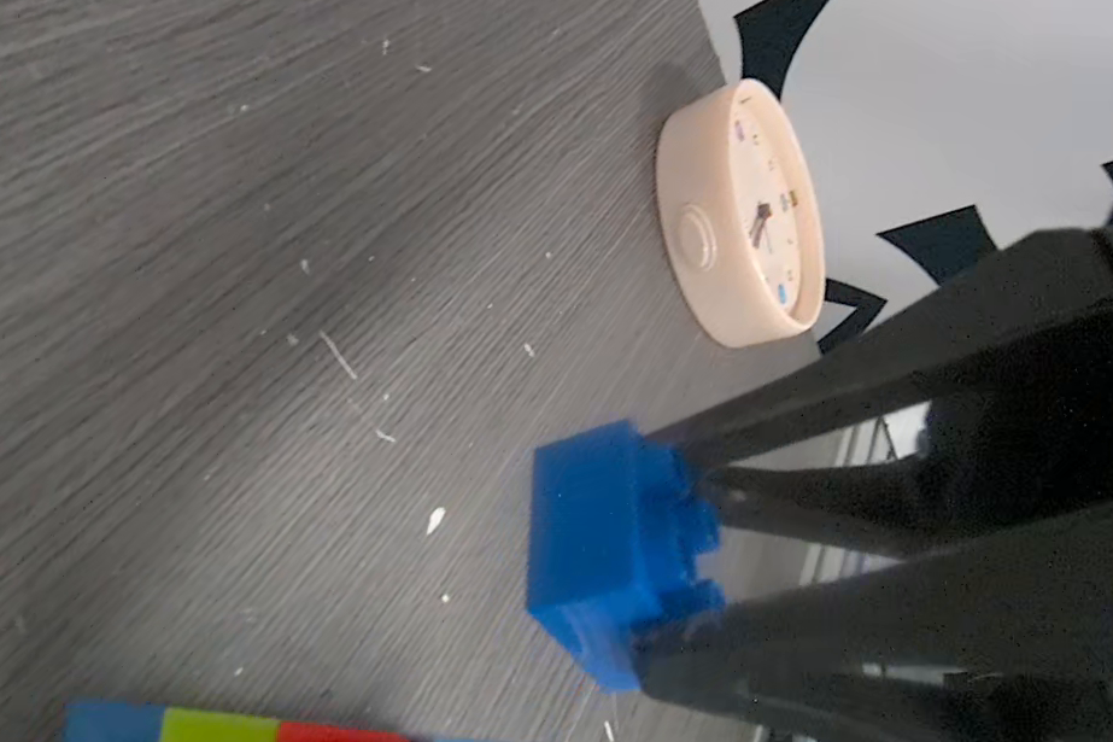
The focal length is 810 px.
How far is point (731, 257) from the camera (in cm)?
38.4
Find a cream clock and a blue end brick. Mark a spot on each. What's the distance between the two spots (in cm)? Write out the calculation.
Cream clock: pixel (733, 174), depth ≈ 37.8 cm
Blue end brick: pixel (621, 526), depth ≈ 11.7 cm
Offset in the image plane ≈ 17.4 cm
Depth offset = 37.8 − 11.7 = 26.1 cm
Total distance = √(offset in the image plane² + depth offset²) = √(17.4² + 26.1²) = 31.4 cm
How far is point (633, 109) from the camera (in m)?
0.394
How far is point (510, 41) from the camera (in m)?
0.323
